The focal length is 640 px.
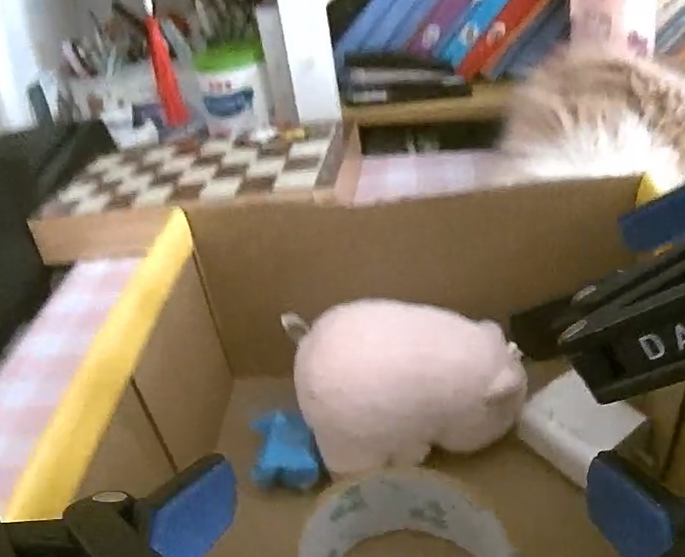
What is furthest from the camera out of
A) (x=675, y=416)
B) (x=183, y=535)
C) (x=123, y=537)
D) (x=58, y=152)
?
(x=58, y=152)

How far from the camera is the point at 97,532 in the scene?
0.275 feet

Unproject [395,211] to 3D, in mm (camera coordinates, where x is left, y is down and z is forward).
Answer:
(-25, -32, 304)

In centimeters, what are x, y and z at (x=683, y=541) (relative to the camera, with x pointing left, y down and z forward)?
(-4.7, 3.7, 7.5)

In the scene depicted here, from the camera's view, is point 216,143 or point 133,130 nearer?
point 216,143

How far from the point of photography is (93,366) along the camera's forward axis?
224mm

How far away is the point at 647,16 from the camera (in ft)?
1.678

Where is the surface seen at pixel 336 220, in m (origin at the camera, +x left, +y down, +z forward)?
(0.003, -0.028, 0.310)

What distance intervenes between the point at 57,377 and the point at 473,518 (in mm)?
300

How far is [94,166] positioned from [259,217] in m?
0.362

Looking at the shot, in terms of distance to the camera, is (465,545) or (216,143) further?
(216,143)

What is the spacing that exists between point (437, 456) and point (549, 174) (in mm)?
225

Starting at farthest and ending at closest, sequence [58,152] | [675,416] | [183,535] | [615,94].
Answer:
[58,152]
[615,94]
[675,416]
[183,535]

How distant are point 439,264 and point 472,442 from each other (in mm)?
88

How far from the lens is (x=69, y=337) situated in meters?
0.443

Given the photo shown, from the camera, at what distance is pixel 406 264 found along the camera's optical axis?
31.6 cm

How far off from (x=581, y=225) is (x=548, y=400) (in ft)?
0.281

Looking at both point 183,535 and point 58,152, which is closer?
point 183,535

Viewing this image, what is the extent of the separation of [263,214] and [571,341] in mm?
199

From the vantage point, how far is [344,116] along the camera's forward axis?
620 millimetres

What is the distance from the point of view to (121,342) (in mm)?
245

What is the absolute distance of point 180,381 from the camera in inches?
11.82

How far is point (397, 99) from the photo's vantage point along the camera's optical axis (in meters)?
0.617
